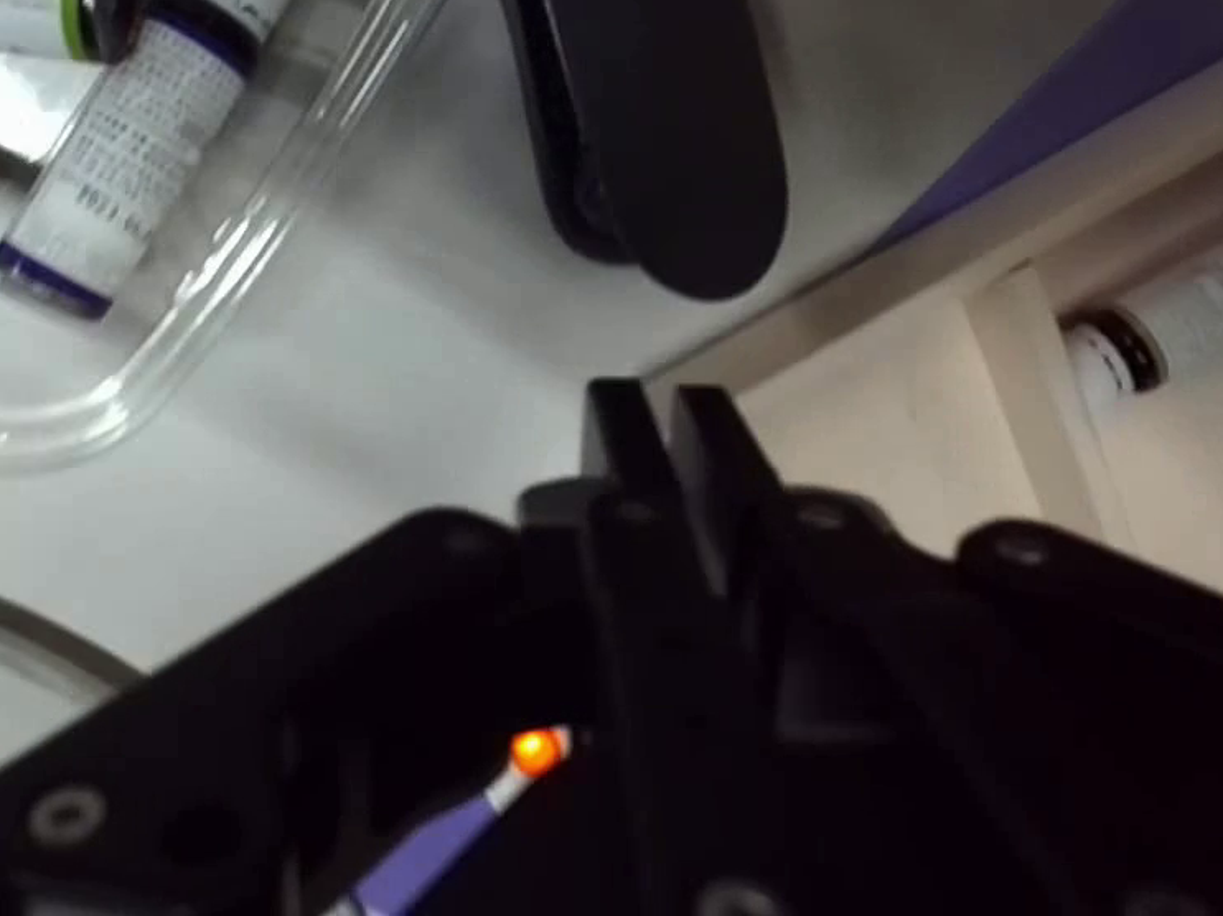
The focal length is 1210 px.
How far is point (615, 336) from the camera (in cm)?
29.4
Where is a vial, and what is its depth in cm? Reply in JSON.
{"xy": [152, 114], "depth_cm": 22.7}
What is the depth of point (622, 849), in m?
0.078
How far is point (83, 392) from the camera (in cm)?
24.7
